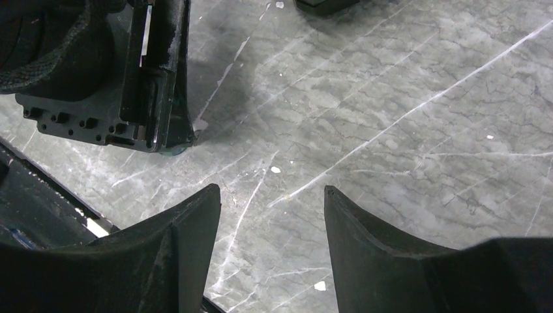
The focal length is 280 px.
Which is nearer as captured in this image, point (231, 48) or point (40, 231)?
point (231, 48)

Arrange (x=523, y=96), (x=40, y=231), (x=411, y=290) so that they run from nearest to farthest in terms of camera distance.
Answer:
(x=411, y=290), (x=523, y=96), (x=40, y=231)

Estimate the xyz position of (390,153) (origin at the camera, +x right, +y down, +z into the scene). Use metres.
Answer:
(0.088, -0.001, 0.230)

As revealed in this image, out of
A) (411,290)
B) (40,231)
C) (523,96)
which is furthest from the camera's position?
(40,231)

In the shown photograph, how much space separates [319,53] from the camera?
23.8 cm

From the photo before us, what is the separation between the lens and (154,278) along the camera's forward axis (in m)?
0.073

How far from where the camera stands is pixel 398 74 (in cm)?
22.8

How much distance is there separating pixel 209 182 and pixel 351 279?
0.189 m

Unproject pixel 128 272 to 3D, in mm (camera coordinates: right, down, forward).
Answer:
(-33, 26, 61)

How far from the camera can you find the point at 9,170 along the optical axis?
28.7cm

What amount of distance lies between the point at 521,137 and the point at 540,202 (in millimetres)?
52

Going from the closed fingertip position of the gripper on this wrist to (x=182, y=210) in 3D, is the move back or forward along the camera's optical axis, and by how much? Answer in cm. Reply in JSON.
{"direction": "back", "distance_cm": 4.6}

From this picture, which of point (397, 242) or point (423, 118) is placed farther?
point (423, 118)

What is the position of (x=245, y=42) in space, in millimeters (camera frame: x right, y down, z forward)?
(-32, -99, 248)

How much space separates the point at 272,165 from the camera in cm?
24.5

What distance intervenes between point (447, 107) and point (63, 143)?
0.354m

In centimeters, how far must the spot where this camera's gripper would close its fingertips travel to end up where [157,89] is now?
9.1

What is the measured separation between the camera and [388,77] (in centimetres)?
22.9

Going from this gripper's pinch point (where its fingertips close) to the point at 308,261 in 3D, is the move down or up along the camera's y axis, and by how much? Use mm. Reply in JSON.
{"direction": "down", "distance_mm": 73}

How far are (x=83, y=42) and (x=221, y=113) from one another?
126 millimetres

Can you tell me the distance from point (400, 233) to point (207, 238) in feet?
0.259

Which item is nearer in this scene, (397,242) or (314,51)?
(397,242)

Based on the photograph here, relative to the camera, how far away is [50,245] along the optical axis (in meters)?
0.280

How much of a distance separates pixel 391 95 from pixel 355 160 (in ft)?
0.196

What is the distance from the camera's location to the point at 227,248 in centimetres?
25.3

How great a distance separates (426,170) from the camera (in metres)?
0.226

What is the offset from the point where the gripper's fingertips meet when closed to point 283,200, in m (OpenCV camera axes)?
(0.007, 0.020, 0.095)
